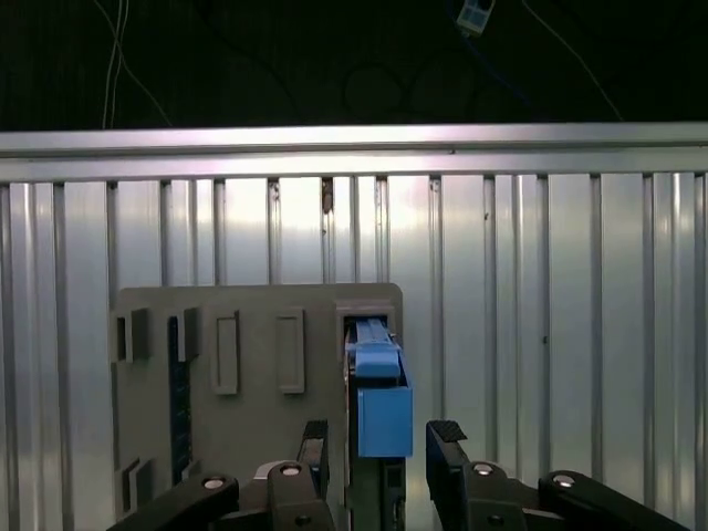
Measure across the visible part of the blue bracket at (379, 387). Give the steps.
Actual size ~ 2.1 cm
Edge pixels: (357, 391), (409, 384)
Size in pixels = sqrt((409 - 357)**2 + (391 - 384)**2) = 52 px
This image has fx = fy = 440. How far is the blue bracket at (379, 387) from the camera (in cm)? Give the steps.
Depth = focal length * actual size / size in pixels = 440 * 2.1 / 52 = 17.8 cm
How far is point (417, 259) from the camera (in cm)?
32.8
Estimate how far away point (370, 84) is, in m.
1.124
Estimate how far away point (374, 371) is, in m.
0.161
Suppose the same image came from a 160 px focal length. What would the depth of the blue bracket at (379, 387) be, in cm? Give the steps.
Depth = focal length * actual size / size in pixels = 160 * 2.1 / 52 = 6.5 cm
